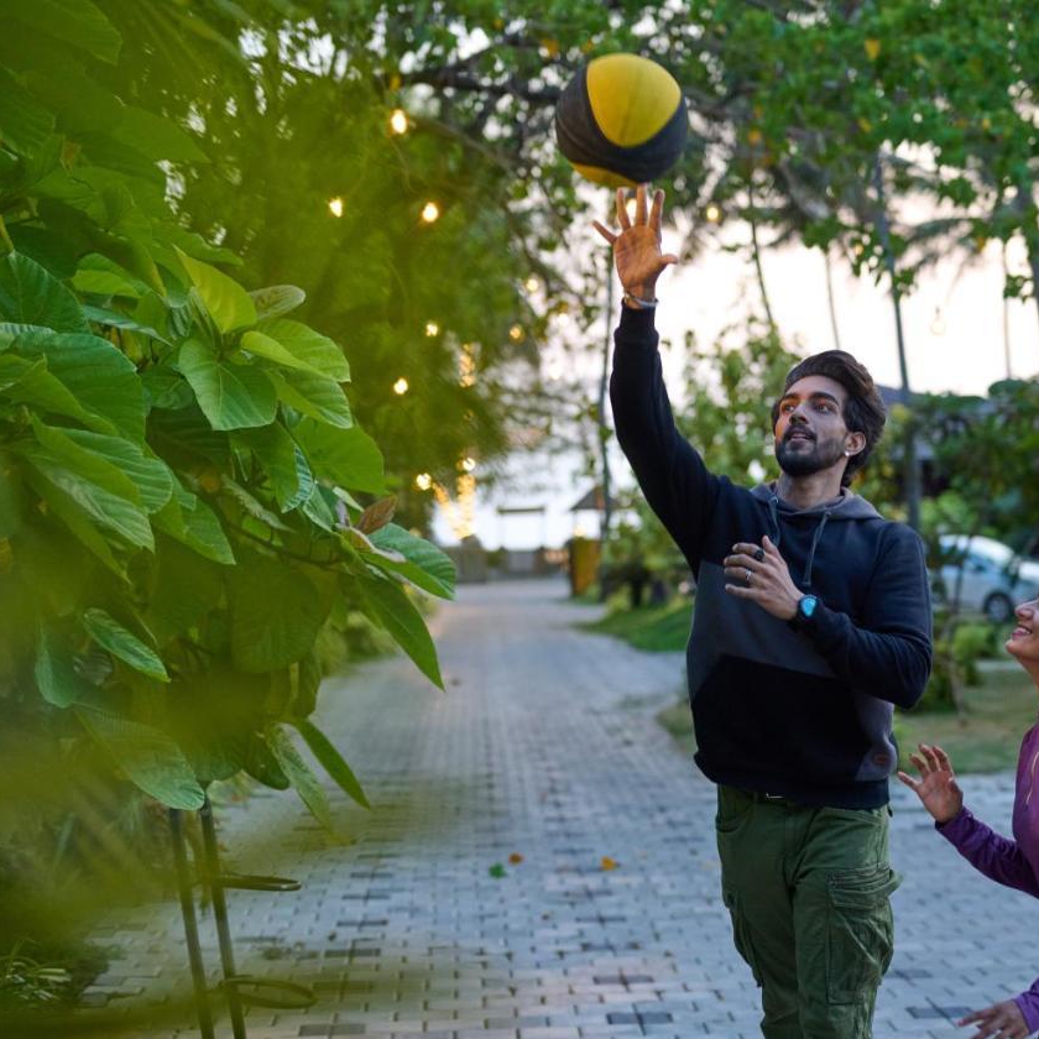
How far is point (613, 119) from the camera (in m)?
3.871
